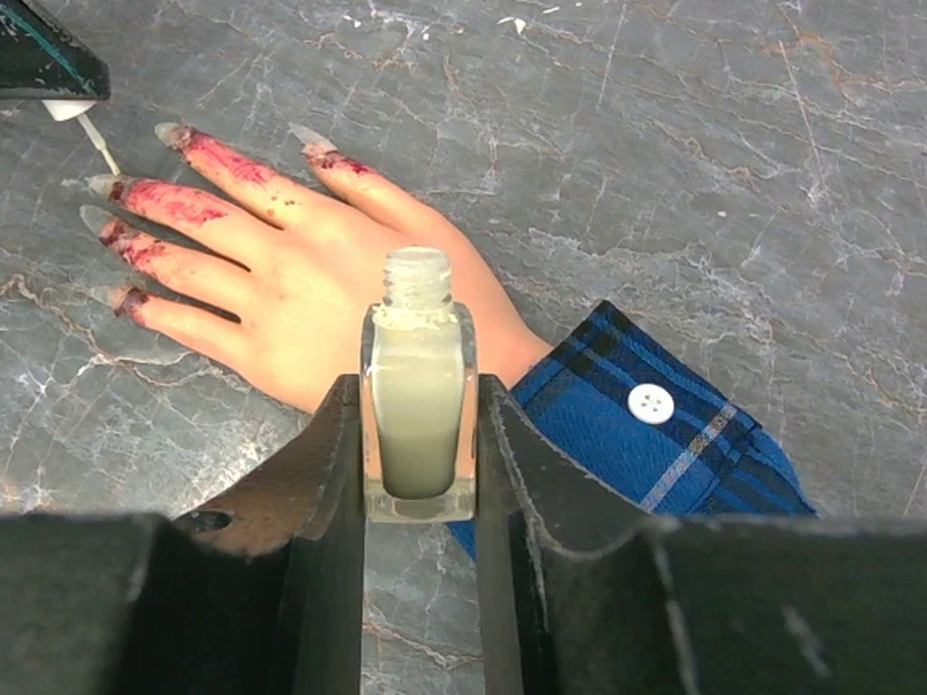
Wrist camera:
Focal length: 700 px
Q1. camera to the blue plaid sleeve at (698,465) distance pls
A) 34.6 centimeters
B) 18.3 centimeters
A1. B)

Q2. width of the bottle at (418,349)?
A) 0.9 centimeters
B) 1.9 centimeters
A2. B)

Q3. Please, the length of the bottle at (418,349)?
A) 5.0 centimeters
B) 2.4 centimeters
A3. A)

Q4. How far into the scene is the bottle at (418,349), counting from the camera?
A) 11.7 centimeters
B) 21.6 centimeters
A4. A)

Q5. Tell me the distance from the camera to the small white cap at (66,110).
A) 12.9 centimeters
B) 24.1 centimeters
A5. B)

